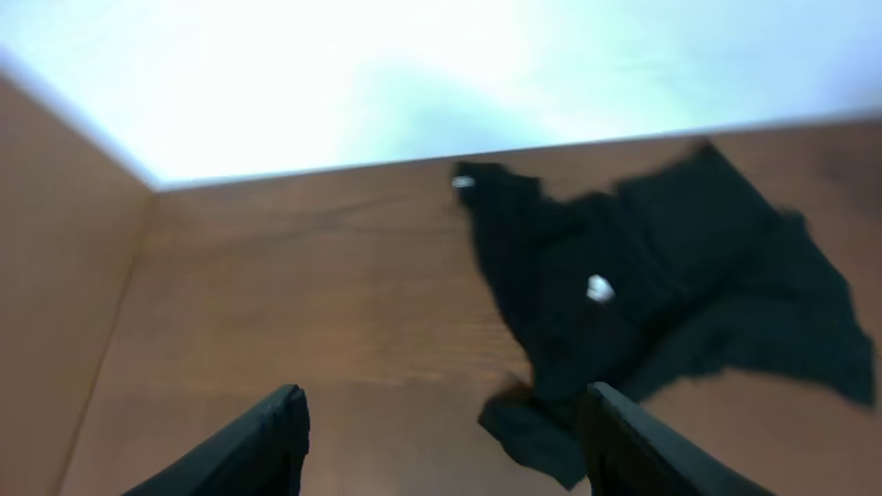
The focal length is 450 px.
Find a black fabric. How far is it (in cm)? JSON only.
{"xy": [733, 298], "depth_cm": 55.3}
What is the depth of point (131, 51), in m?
0.544
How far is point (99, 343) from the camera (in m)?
0.659
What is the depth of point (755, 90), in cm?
61.2
